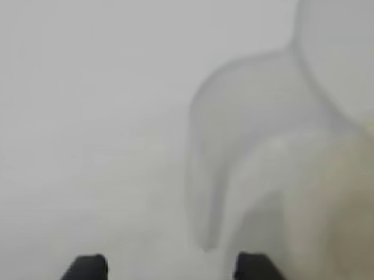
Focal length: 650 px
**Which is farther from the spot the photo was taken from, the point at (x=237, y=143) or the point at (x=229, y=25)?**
The point at (x=229, y=25)

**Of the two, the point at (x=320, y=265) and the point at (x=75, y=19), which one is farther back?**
The point at (x=75, y=19)

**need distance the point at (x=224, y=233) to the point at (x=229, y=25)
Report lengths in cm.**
Roughly 9.6 centimeters

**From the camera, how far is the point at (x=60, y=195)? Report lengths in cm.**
Roughly 18.3 centimeters

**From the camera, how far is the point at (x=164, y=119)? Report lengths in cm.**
Roughly 20.6 centimeters

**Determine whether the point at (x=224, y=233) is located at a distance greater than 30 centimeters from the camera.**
No

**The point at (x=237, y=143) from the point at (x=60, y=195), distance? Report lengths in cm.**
Roughly 5.5 centimeters

